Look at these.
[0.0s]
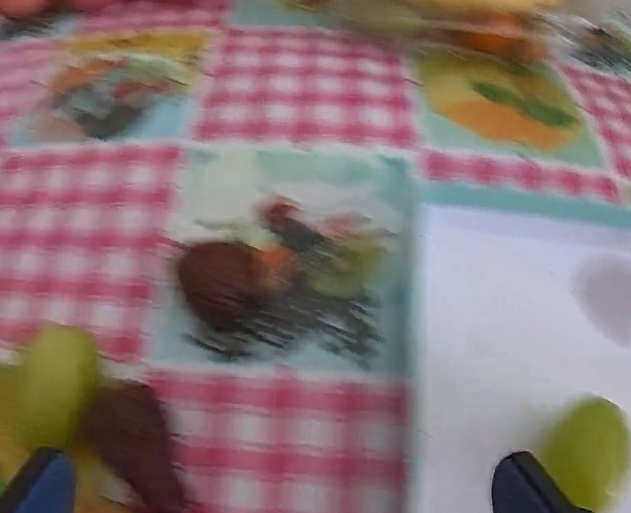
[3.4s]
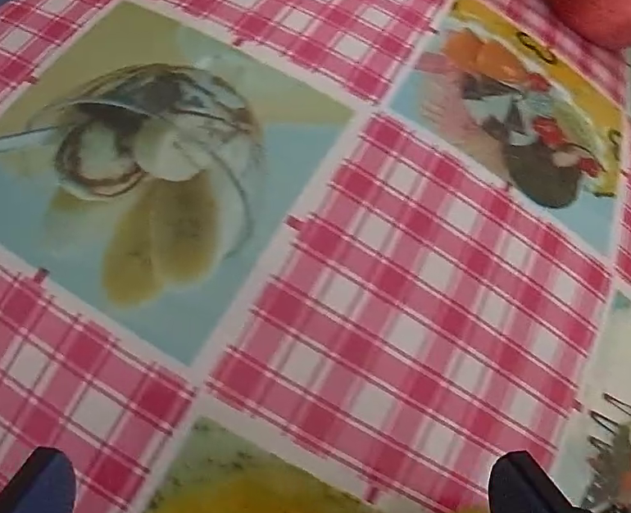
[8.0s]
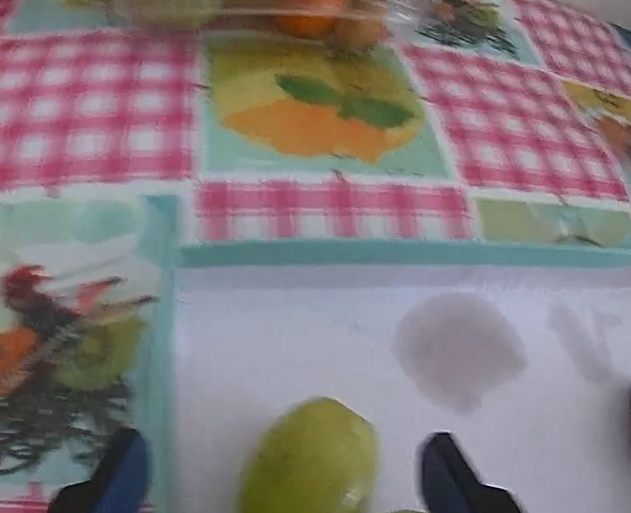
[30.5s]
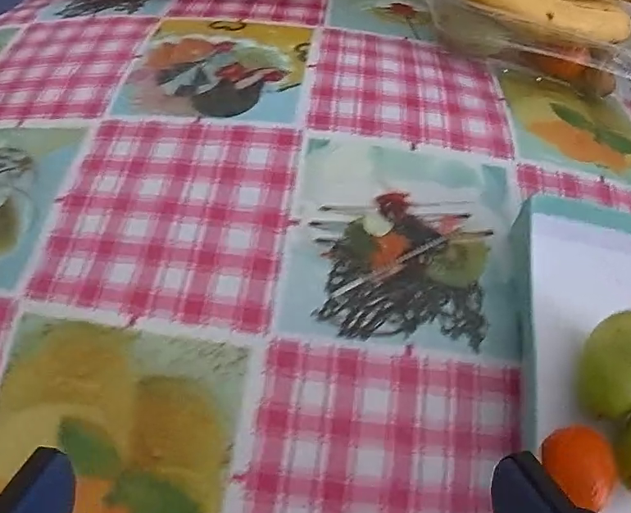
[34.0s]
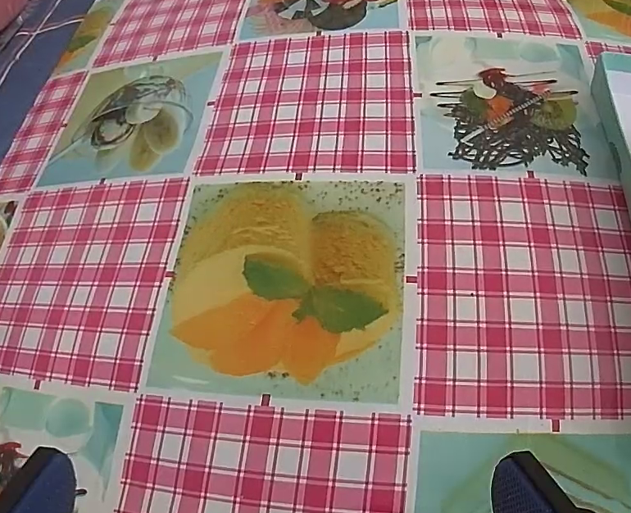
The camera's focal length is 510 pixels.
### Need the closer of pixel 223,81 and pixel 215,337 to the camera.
pixel 215,337

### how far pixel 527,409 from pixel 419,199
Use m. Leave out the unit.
0.111

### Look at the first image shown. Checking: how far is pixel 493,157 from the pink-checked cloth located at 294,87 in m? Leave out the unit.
0.118

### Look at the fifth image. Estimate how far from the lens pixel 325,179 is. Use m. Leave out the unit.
0.256

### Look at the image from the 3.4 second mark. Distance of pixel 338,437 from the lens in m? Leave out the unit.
0.142

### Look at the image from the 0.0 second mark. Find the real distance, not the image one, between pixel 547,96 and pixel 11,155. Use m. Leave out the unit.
0.333

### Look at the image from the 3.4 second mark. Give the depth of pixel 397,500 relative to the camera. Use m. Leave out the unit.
0.139

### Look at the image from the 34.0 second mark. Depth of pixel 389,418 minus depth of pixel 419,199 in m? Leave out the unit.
-0.053

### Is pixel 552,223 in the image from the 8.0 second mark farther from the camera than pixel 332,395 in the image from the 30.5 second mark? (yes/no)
Yes.

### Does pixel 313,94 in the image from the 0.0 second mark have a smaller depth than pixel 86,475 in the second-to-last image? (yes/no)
No.

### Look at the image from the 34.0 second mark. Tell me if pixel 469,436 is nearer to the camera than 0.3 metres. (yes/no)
Yes.

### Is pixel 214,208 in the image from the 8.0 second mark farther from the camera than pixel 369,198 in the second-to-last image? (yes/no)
No.

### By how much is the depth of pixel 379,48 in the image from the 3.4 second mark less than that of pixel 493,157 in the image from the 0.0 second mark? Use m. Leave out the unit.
0.053

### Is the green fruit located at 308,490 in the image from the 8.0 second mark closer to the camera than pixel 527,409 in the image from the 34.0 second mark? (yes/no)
Yes.

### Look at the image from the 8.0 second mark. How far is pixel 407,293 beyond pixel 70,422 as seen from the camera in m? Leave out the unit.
0.046

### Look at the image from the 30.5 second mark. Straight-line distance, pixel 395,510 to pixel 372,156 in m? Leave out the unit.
0.176

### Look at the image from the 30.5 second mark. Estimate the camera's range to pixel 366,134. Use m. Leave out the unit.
0.272

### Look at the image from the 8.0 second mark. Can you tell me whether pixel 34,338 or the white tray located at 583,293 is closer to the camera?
pixel 34,338

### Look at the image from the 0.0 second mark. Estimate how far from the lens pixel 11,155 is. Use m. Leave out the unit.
0.256

